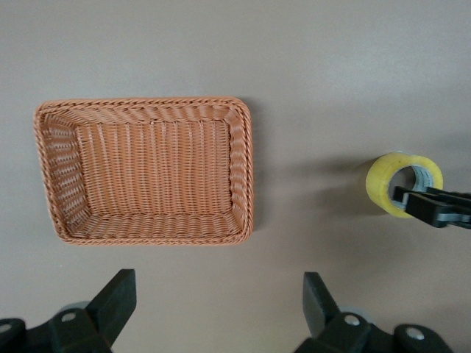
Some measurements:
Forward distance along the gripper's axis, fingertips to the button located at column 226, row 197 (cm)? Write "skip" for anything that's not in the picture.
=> skip
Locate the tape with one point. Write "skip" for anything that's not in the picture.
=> column 383, row 180
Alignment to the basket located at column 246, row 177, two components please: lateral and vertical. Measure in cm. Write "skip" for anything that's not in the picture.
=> 2.4 cm to the right, 3.9 cm up
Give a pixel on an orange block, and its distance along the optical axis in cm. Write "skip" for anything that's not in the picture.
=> skip
